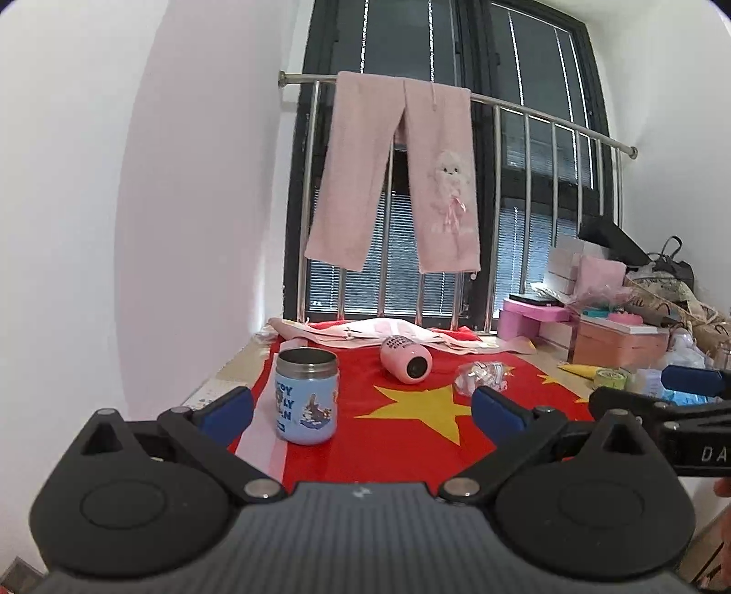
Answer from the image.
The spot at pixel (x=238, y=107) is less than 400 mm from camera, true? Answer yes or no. no
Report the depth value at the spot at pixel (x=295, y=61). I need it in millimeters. roughly 1024 mm
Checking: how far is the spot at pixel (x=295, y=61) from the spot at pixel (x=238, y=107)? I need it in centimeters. roughly 63.8 cm
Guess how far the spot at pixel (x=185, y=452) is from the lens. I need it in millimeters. roughly 71 mm
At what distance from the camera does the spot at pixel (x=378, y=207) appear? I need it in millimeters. roughly 1031 mm
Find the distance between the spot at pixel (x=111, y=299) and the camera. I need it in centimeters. roughly 27.9 cm
